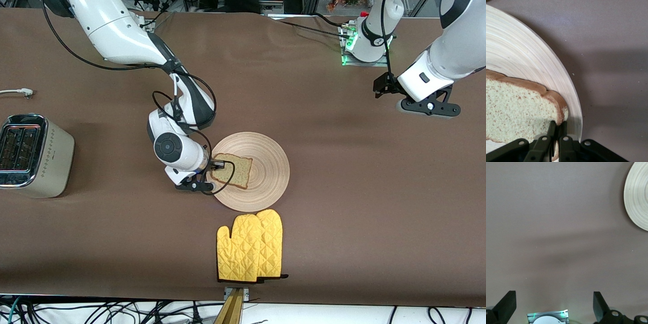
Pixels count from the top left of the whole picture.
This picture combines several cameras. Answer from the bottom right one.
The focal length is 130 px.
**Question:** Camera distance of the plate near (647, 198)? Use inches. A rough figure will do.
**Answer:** About 19 inches.

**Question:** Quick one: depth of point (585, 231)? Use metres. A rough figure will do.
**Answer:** 0.51 metres from the camera.

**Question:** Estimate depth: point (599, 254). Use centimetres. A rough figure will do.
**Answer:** 54 centimetres from the camera.

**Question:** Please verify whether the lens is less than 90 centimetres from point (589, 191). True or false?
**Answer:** true

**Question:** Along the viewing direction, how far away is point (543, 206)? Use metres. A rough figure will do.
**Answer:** Looks like 0.47 metres.

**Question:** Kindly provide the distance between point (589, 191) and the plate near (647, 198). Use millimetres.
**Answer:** approx 210 millimetres

